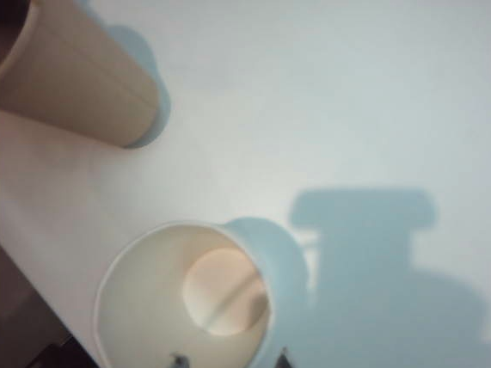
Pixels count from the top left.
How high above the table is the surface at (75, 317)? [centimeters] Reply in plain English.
Its height is 0.0 centimetres.
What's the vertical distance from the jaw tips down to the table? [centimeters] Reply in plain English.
The drop is 15.5 centimetres.
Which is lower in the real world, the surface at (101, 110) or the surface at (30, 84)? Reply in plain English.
The surface at (101, 110) is lower.
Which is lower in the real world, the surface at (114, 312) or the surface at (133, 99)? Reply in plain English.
It's the surface at (133, 99).
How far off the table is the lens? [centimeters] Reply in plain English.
The camera is at 25.2 centimetres.
